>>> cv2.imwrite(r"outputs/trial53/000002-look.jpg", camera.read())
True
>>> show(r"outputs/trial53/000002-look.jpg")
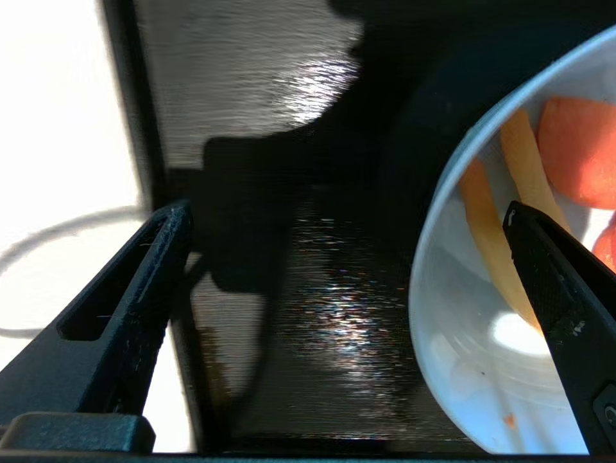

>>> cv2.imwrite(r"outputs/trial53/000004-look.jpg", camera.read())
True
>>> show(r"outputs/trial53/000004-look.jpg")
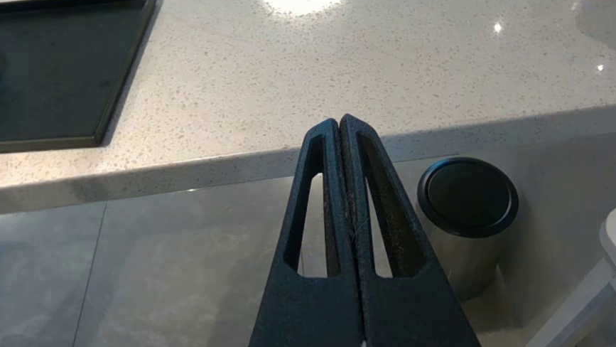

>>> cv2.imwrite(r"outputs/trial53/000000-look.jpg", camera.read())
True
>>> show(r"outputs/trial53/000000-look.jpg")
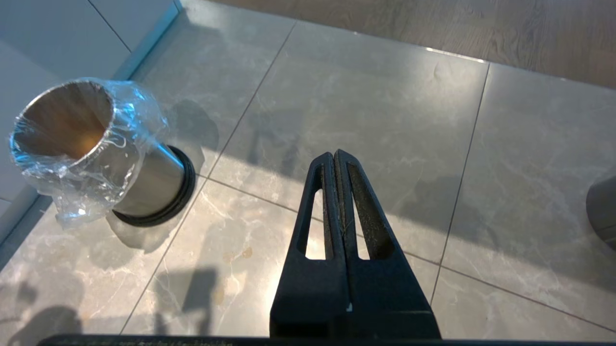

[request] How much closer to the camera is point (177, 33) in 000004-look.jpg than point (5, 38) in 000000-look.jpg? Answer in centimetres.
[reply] 9.6 centimeters
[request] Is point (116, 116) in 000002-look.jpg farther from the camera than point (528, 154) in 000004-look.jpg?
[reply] no
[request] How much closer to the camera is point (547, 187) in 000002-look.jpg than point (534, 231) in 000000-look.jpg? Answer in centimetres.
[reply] 55.1 centimeters
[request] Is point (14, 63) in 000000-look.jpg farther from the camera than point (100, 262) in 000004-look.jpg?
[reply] no
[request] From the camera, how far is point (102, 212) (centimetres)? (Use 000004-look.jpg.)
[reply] ~136.4 centimeters
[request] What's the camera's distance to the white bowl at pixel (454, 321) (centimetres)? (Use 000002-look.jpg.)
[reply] ~13.1 centimeters
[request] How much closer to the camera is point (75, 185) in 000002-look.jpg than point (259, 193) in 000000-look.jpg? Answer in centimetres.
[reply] 60.8 centimeters
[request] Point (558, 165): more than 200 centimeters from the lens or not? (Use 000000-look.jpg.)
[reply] no
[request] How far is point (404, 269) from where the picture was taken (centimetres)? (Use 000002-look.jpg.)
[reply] ~15.2 centimeters
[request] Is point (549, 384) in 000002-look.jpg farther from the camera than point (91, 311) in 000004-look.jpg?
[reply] no
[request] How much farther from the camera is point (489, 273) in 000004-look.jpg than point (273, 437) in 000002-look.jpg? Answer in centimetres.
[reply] 85.6 centimeters
